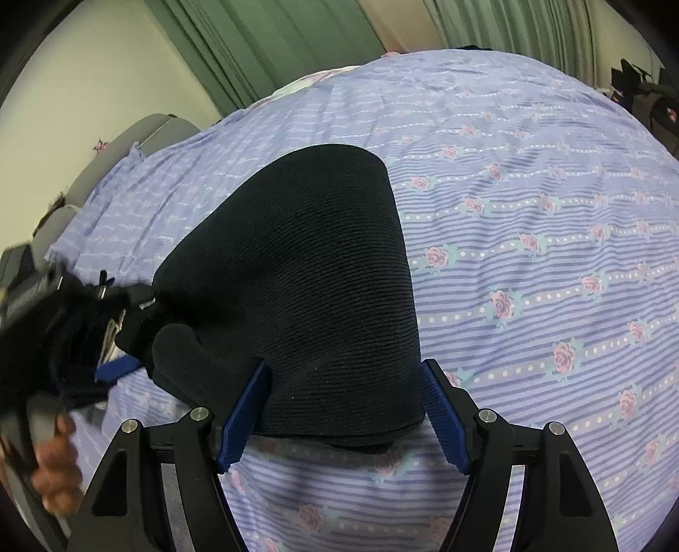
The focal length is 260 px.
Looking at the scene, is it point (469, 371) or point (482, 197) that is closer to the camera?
point (469, 371)

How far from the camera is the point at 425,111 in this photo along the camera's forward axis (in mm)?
345

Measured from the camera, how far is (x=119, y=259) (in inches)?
19.81

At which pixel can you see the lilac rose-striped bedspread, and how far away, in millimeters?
(531,204), 194 millimeters

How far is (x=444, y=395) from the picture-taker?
83 mm

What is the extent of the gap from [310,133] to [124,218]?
63.0 cm

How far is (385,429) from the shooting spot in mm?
112

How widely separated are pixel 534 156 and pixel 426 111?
20.6 centimetres

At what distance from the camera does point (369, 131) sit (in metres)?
0.353

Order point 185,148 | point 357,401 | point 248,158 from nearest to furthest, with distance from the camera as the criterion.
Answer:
point 357,401, point 248,158, point 185,148

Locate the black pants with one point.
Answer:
(306, 272)

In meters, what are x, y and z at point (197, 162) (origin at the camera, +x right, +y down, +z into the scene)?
(-0.509, -0.449, 0.735)

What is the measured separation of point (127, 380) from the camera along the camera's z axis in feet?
0.967

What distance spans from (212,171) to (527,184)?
0.656 meters

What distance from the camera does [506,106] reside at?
0.977ft

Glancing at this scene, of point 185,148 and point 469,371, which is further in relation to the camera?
point 185,148

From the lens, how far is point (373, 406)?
114mm

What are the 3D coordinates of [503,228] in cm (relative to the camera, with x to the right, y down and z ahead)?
(14.0, -5.5, 19.3)

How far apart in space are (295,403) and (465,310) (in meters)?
0.130
